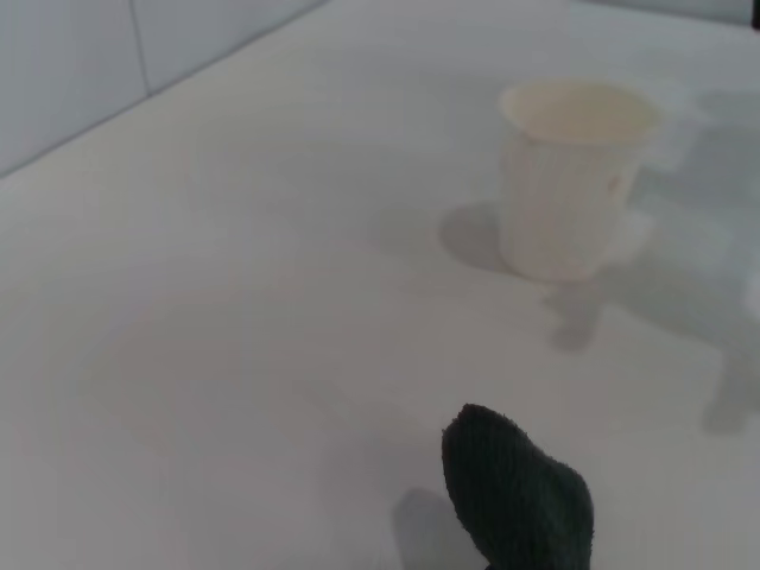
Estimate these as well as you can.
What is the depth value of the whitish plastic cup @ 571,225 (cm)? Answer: 33.0 cm
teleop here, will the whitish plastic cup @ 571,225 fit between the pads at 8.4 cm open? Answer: yes
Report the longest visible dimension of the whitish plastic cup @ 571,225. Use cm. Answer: 9.5 cm
